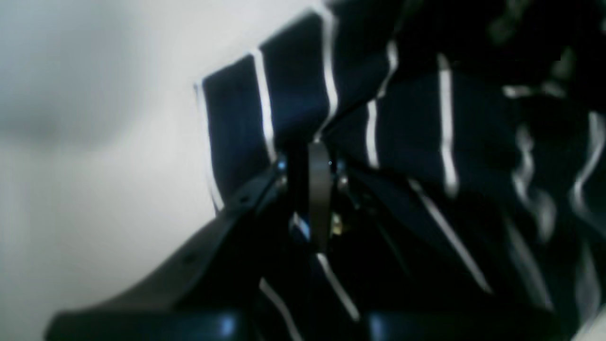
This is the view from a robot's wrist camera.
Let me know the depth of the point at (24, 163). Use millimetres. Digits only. 124
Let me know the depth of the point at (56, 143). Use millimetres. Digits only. 121
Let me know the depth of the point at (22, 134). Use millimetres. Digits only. 124
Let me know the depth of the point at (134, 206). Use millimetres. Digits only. 119
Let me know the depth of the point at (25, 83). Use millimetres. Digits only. 124
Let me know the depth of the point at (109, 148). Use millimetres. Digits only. 118
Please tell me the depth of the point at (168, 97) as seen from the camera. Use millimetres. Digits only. 115
